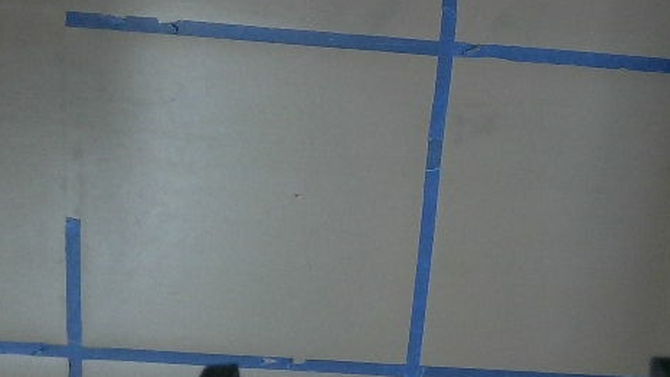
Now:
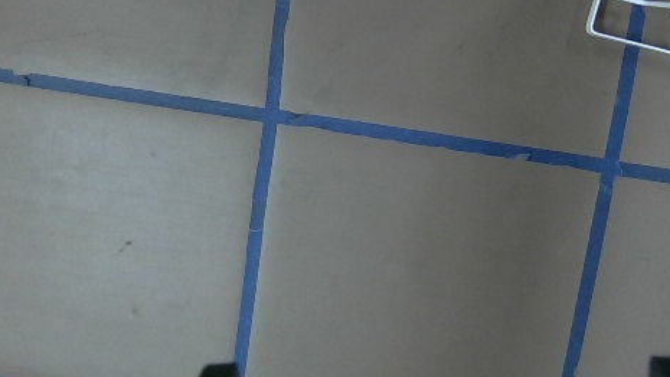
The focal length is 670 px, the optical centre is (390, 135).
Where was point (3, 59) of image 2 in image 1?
[144, 6]
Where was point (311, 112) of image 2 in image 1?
[488, 42]
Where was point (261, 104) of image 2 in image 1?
[435, 37]
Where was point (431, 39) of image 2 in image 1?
out of view
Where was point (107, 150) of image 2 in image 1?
[268, 98]
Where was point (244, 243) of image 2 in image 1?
[420, 184]
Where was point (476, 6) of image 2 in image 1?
out of view
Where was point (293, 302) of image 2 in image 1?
[472, 240]
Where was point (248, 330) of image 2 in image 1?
[427, 272]
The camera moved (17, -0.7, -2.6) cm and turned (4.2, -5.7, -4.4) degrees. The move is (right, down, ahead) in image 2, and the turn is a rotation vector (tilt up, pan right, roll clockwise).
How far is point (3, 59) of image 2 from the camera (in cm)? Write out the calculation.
In image 1: (144, 6)
Lens distortion: small
Corrected for the turn = (144, 6) rotated by (-4.2, 5.7, 4.4) degrees = (228, 44)
Parallax in x = 228 − 3 = 225 px
Pixels from centre = 228 − 390 = -162 px
Depth = (focal length × move right − pixels from centre × move ahead) ÷ parallax = (670 × 17 − (-162) × (-2.6)) ÷ 225 = (11390 − 421.2) ÷ 225 = 10968.8 ÷ 225 = 48.8 cm
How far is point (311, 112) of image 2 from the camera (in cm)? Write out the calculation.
In image 1: (488, 42)
Lens distortion: small
Corrected for the turn = (488, 42) rotated by (-4.2, 5.7, 4.4) degrees = (561, 101)
Parallax in x = 561 − 311 = 250 px
Pixels from centre = 561 − 390 = 171 px
Depth = (focal length × move right − pixels from centre × move ahead) ÷ parallax = (670 × 17 − 171 × (-2.6)) ÷ 250 = (11390 − (-444.6)) ÷ 250 = 11834.6 ÷ 250 = 47.3 cm
